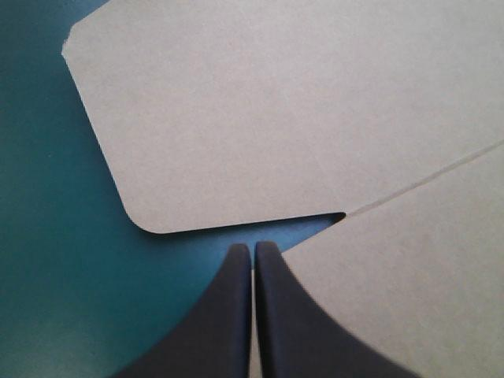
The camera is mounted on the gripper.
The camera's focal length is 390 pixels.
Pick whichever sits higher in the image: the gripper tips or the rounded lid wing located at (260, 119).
In the image, the rounded lid wing located at (260, 119) appears higher than the gripper tips.
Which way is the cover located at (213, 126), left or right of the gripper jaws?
My answer: left.
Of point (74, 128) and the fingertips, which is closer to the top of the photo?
Point (74, 128) is closer to the top edge than the fingertips.
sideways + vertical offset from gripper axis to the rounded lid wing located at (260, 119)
Go 0.6 centimetres right and 2.1 centimetres up.
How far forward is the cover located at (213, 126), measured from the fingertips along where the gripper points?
That'd be 11.0 centimetres.
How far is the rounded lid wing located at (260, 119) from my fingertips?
It's 11.5 centimetres.
